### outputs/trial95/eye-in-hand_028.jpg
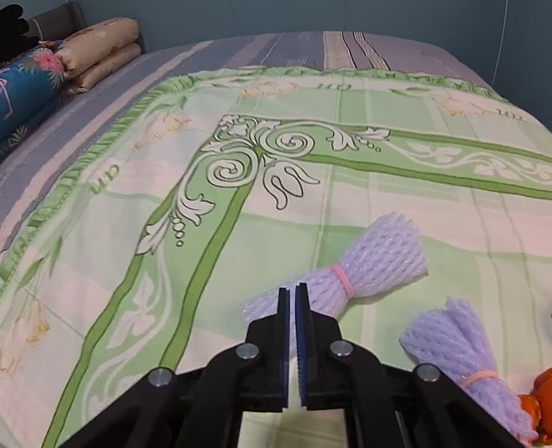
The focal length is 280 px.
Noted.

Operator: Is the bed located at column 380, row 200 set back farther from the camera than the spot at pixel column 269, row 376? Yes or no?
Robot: Yes
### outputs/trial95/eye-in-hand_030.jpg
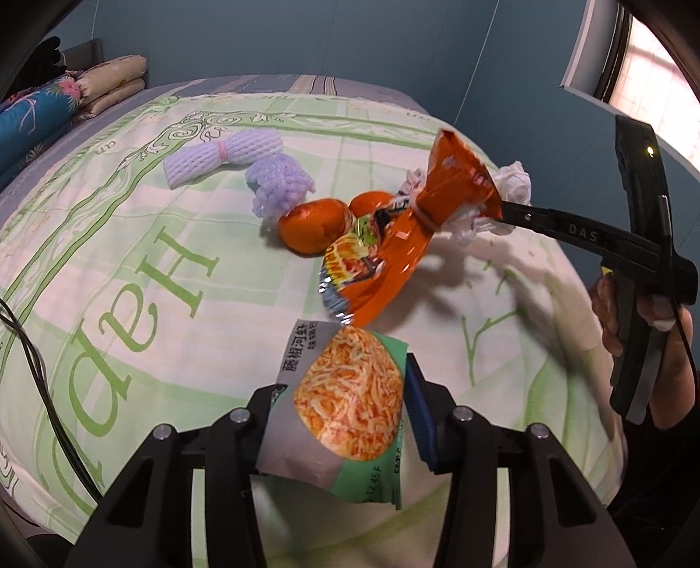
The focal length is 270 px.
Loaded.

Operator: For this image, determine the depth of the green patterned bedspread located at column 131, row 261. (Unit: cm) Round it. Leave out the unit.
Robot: 17
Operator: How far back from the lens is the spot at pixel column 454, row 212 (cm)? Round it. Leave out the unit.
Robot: 14
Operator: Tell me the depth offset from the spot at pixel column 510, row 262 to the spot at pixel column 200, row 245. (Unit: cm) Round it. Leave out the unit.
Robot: -4
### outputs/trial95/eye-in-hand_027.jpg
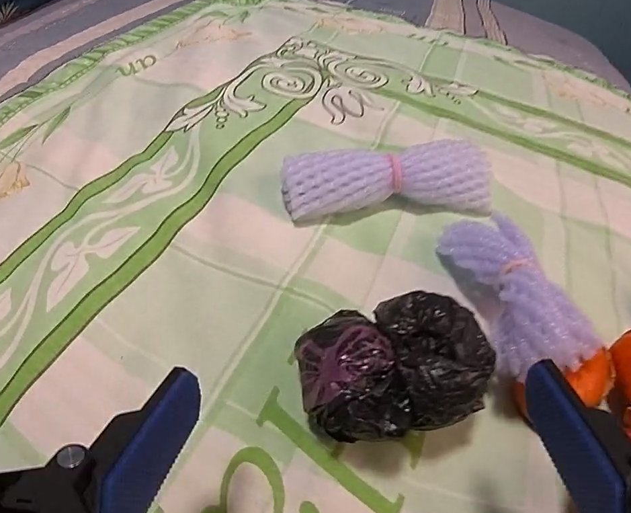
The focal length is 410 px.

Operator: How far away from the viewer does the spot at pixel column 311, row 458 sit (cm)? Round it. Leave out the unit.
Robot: 16
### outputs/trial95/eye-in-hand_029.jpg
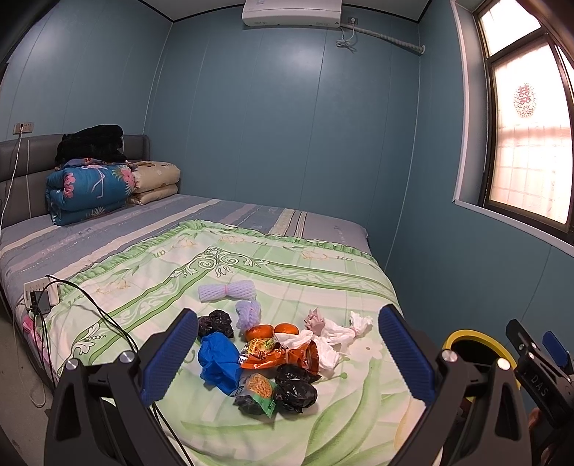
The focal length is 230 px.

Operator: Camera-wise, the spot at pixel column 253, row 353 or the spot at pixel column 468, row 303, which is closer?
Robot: spot at pixel column 253, row 353
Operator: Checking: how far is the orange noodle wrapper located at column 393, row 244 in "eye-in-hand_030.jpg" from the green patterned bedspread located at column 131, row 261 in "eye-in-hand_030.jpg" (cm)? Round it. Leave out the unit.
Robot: 21
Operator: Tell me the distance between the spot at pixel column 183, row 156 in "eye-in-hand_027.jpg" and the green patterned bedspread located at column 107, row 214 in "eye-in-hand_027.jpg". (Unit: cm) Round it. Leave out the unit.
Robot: 8
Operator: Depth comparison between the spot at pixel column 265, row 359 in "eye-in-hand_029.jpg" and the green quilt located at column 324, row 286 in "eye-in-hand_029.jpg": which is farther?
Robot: green quilt located at column 324, row 286 in "eye-in-hand_029.jpg"
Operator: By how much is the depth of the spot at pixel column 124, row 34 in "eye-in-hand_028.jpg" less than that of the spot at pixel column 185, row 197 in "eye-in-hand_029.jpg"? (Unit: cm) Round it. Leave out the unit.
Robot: 81
